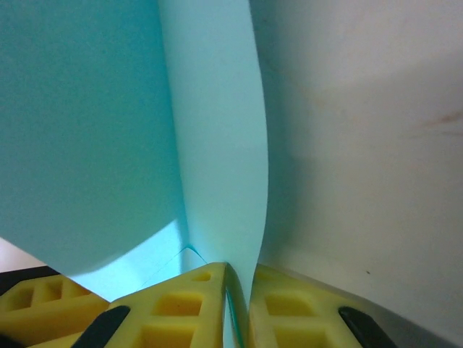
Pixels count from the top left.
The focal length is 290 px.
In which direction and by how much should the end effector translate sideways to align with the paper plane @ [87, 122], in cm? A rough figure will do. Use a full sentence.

The off-center distance of the paper plane @ [87, 122] from the gripper centerline is 4 cm left.

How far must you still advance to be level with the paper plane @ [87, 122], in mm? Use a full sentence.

Measured along the approach axis, the fingertips are short of the paper plane @ [87, 122] by 14 mm.

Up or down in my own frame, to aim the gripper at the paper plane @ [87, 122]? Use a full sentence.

To aim directly at the paper plane @ [87, 122], the end effector must shift, in its own frame, up.

